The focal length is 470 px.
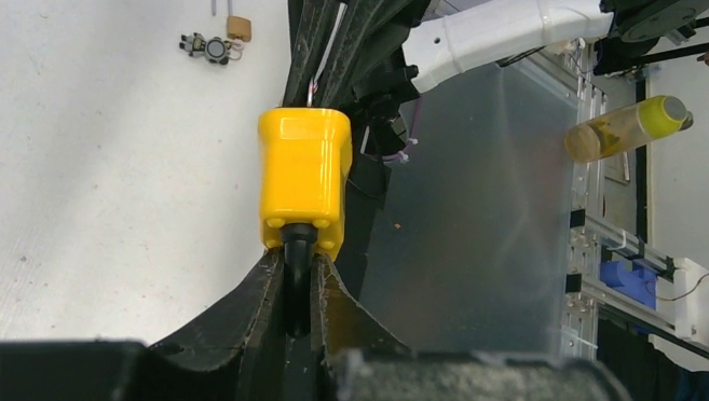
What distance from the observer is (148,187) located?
48.7 cm

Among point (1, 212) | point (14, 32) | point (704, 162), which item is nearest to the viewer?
point (1, 212)

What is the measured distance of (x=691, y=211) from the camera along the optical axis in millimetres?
2256

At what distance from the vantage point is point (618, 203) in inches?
94.07

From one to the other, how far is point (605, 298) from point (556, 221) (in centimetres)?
15.1

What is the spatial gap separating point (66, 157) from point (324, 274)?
44.1 cm

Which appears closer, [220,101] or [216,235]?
[216,235]

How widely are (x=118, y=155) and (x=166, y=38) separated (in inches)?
6.24

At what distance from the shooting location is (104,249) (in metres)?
0.449

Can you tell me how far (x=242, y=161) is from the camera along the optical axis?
55.0cm

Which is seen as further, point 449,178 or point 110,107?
point 449,178

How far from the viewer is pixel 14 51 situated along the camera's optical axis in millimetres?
447

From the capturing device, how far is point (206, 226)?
1.672 ft

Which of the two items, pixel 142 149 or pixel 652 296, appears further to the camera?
pixel 652 296

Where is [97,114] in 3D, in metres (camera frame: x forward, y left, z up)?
(0.476, 0.274, 0.092)

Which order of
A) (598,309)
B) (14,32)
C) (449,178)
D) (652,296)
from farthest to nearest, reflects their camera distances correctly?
(652,296) > (598,309) > (449,178) > (14,32)

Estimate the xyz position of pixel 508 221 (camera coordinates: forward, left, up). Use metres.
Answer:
(0.768, -0.245, -0.034)

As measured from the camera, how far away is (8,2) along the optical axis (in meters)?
0.454

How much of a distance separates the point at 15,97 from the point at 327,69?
43.3cm

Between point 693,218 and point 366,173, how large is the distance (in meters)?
2.208

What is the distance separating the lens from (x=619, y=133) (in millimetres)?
834

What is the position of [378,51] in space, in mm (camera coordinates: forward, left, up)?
(203, -10, 64)

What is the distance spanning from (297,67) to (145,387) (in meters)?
0.142
